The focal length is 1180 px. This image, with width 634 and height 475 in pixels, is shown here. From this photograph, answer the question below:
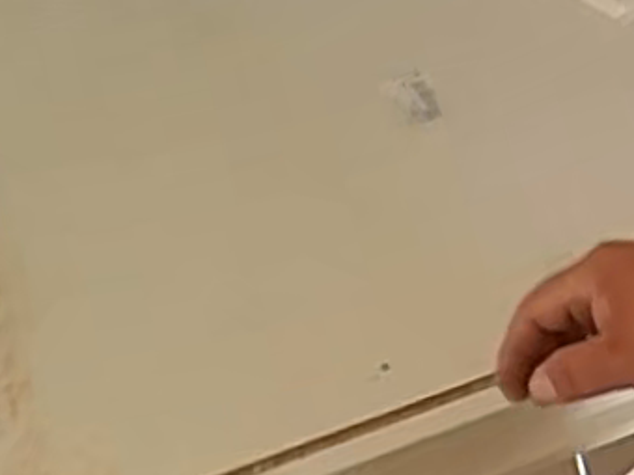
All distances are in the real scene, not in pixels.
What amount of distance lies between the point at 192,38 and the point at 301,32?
0.381 ft

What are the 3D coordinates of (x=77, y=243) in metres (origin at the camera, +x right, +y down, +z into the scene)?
(-0.281, 0.006, 1.371)

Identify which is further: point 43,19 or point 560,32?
point 560,32

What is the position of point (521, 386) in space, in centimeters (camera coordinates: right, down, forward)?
(10.9, 8.0, 63.5)

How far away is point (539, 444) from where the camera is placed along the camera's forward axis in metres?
0.787

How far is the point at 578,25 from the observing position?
4.810ft

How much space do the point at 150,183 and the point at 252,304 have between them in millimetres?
212

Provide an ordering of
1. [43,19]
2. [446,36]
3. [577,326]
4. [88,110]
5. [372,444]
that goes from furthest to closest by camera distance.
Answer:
1. [446,36]
2. [88,110]
3. [43,19]
4. [372,444]
5. [577,326]

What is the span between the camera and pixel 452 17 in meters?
1.394

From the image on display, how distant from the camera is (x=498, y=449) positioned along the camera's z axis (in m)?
0.775

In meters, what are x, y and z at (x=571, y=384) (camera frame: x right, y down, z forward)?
(0.126, 0.073, 0.592)

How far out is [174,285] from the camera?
4.954 feet

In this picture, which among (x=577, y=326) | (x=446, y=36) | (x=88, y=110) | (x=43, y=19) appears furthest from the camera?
(x=446, y=36)

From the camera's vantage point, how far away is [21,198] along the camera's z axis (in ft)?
4.339

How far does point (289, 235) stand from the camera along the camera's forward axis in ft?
4.718

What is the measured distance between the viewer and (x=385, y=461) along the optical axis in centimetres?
73.8

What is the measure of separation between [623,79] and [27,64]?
738 mm

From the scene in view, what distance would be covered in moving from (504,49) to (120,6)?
0.501 meters

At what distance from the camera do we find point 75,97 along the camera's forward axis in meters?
1.243

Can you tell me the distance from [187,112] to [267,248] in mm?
227

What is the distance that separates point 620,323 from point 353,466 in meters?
0.226

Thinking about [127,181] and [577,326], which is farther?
[127,181]

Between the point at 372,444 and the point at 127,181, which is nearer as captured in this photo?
the point at 372,444
